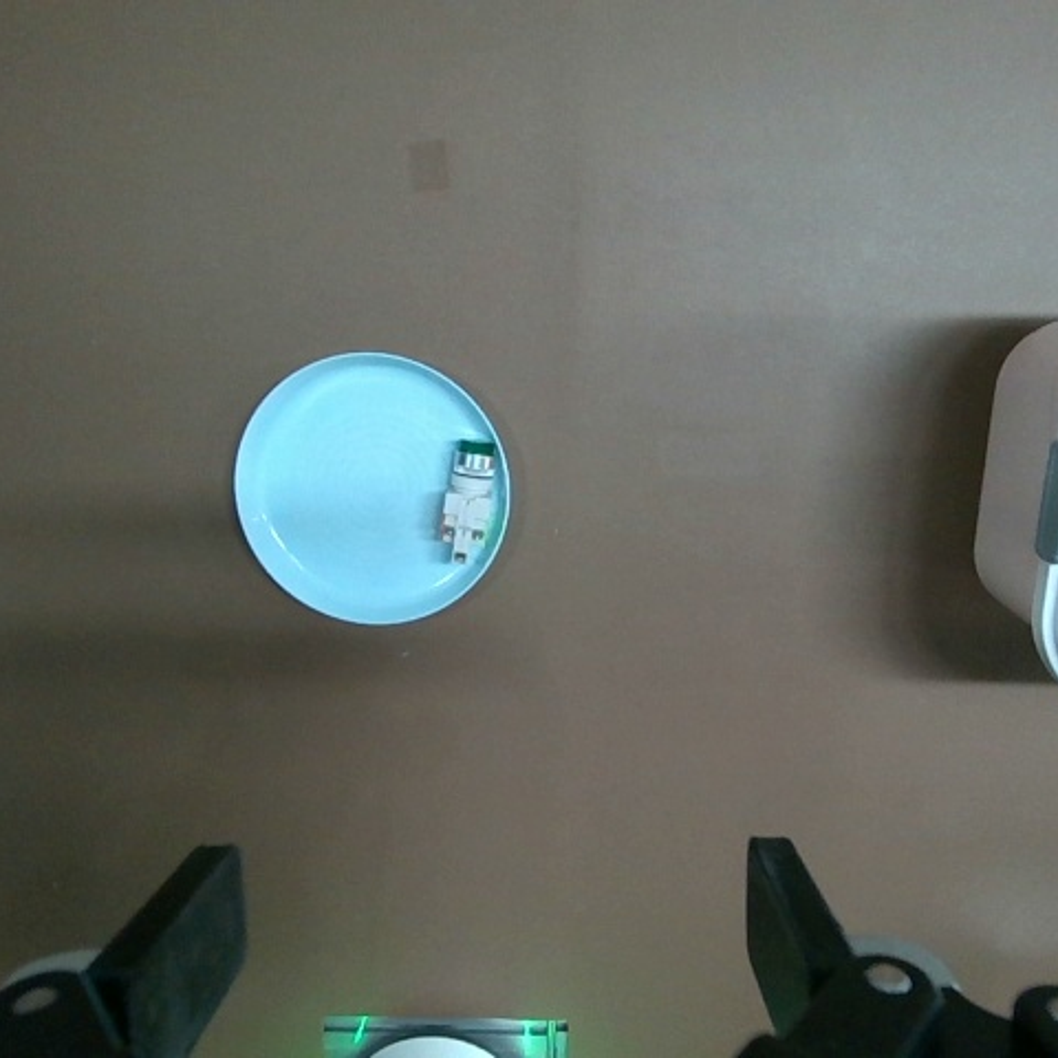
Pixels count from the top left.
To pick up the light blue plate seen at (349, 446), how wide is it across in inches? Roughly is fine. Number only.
7
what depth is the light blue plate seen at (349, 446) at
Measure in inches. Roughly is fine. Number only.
23
